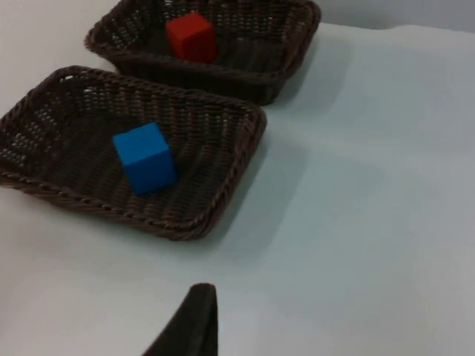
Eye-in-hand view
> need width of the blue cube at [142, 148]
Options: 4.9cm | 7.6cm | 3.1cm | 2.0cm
4.9cm
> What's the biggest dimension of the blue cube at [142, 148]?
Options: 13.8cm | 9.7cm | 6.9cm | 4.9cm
6.9cm
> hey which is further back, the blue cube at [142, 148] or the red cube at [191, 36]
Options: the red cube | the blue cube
the red cube
